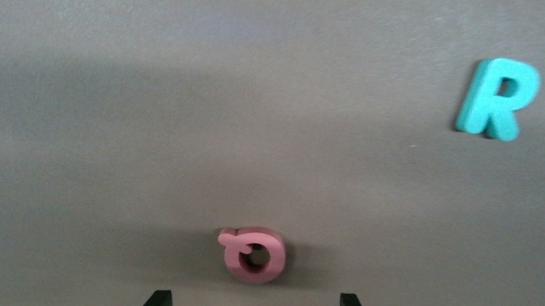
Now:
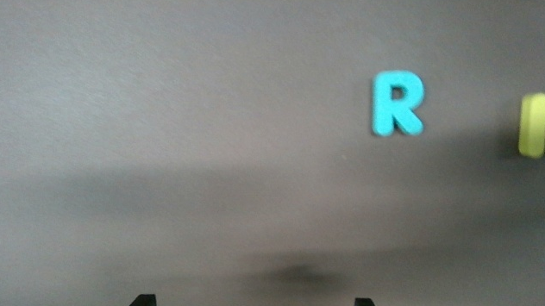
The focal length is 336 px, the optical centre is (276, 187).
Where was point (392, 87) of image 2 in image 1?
[500, 79]
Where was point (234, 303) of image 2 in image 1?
[235, 278]
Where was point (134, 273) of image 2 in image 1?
[123, 222]
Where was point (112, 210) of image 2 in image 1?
[109, 141]
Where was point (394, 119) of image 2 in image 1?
[487, 118]
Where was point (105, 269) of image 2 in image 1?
[85, 210]
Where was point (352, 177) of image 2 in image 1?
[413, 172]
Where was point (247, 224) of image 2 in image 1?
[276, 196]
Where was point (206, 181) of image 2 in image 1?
[240, 134]
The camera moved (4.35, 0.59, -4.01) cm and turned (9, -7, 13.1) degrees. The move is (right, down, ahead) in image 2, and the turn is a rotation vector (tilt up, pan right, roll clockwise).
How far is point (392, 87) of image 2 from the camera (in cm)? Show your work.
In image 1: (500, 79)
Lens distortion: small
Without the rotation = (500, 79) rotated by (-9, 7, -13.1) degrees = (524, 74)
Shift in x = 524 - 392 = 132 px
Pixels from centre = 524 - 276 = 248 px
Depth = (focal length * move right - pixels from centre * move ahead) / shift = (336 * 4.35 - 248 * (-4.01)) / 132 = (1461.6 - (-994.48)) / 132 = 2456.08 / 132 = 18.6 cm
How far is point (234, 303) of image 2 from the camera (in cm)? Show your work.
In image 1: (235, 278)
Lens distortion: small
Without the rotation = (235, 278) rotated by (-9, 7, -13.1) degrees = (304, 340)
Shift in x = 304 - 234 = 70 px
Pixels from centre = 304 - 276 = 28 px
Depth = (focal length * move right - pixels from centre * move ahead) / shift = (336 * 4.35 - 28 * (-4.01)) / 70 = (1461.6 - (-112.28)) / 70 = 1573.88 / 70 = 22.5 cm
